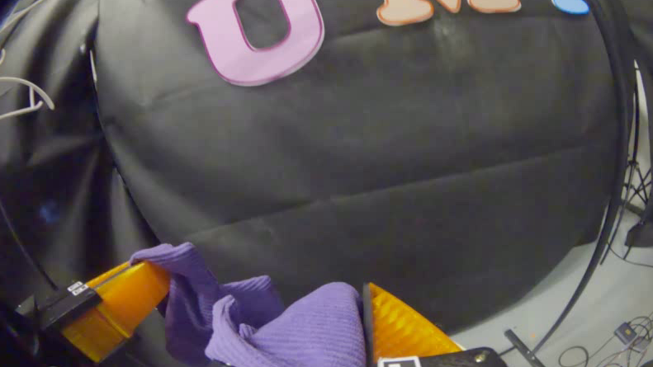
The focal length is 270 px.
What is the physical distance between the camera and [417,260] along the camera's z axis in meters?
0.563

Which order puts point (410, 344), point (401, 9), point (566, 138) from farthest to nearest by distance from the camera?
point (566, 138), point (401, 9), point (410, 344)

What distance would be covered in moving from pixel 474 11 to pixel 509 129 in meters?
0.290

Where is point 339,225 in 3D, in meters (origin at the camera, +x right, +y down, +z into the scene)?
(0.027, 0.100, 0.542)

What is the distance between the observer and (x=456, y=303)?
0.637m

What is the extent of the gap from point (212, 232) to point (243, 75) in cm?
38.6

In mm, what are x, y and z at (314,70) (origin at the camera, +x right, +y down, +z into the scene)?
(-27, -241, 457)

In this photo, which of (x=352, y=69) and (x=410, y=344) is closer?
(x=410, y=344)

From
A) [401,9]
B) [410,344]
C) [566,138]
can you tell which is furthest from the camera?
[566,138]

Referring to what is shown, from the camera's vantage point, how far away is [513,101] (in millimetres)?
415

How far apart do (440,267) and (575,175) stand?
18.10 inches

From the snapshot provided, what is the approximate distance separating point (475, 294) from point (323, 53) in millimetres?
804

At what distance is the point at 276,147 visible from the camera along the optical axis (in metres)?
0.511

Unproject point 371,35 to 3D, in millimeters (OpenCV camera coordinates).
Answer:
(78, -313, 416)

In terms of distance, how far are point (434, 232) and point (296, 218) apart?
0.300 m

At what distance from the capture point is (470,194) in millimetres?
495

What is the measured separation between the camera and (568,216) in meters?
0.499

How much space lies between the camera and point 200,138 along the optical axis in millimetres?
493

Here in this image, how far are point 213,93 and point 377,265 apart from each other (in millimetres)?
554

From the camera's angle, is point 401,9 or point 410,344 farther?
point 401,9

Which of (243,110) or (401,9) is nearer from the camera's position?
(401,9)

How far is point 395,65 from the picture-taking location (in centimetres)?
43.3

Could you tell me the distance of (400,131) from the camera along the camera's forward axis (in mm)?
474
